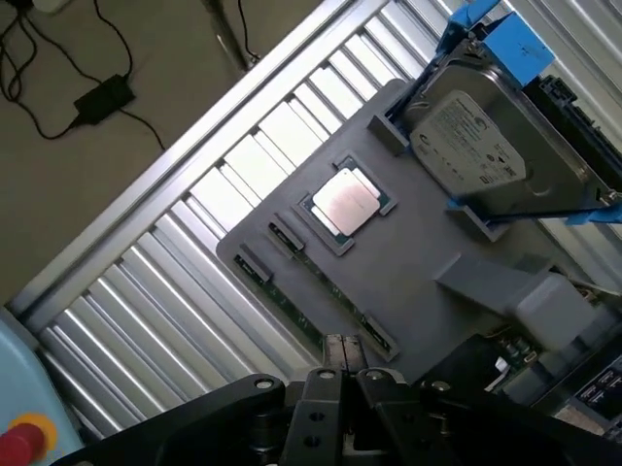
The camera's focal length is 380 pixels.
What's the camera depth reading for the grey holder block @ (546, 307)? Tell me briefly.

Around 175 millimeters.

distance camera the spot at (559, 61)
Tell me briefly.

The camera is 313 millimeters from the spot at (559, 61).

How far from the camera would you say the hard drive @ (470, 147) is? Tell me briefly.

It's about 221 millimeters away.

The blue bracket @ (504, 45) vs the ram @ (293, 311): is the first one nearer the camera?

Yes

If you measured from the camera, would the spot at (93, 147) or the spot at (229, 274) be closer? Tell me briefly.

The spot at (229, 274) is closer to the camera.

